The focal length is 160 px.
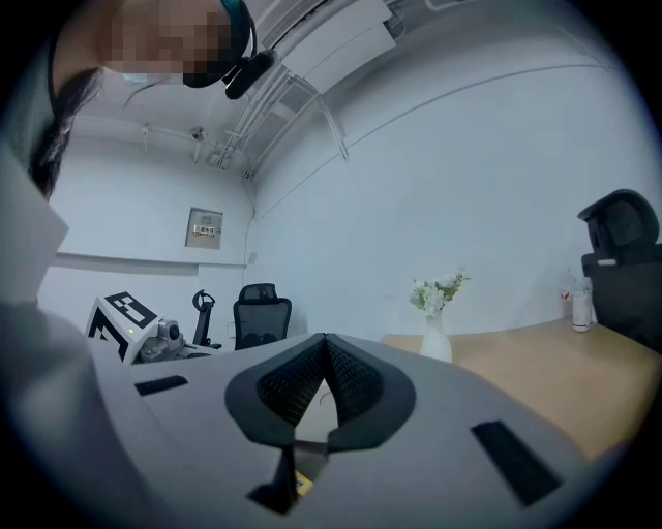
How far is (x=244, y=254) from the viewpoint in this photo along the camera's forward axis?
216.3 cm

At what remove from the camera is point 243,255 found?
2147 mm

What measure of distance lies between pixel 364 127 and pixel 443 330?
4.662 feet

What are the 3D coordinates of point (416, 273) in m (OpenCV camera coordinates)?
(0.473, 0.067, 0.759)

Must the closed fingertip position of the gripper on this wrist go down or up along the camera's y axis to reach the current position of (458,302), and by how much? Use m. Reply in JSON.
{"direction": "down", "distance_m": 0.145}

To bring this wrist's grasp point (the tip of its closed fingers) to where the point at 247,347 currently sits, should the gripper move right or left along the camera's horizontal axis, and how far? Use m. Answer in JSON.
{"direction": "left", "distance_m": 0.640}

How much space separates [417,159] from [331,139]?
0.875m

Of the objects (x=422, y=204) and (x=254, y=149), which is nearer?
(x=422, y=204)

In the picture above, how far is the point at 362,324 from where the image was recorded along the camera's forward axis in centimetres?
96.2

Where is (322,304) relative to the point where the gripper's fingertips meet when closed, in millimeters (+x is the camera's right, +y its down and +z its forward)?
(-34, 297, 1112)

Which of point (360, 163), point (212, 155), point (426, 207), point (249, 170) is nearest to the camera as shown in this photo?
point (426, 207)

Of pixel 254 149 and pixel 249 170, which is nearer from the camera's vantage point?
pixel 254 149

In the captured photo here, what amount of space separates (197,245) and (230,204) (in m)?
0.812

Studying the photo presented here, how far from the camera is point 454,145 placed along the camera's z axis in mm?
594

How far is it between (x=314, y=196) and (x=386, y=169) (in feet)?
2.211

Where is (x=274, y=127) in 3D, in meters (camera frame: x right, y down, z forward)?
(-0.742, -1.882, 1.739)

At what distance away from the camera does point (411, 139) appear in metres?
0.765

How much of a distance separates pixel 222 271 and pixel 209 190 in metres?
1.228

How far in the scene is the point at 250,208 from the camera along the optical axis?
2337mm

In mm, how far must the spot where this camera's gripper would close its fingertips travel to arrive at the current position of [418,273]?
809

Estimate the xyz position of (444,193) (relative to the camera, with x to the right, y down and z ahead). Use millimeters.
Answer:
(608, -348, 661)

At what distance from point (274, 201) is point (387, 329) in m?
1.867

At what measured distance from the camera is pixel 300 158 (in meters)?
1.554

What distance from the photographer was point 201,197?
70.18 inches

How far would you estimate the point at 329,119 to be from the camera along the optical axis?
46.35 inches

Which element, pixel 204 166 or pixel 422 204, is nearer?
pixel 422 204

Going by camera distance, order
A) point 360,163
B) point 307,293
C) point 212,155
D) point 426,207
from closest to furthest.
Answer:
point 426,207, point 360,163, point 307,293, point 212,155
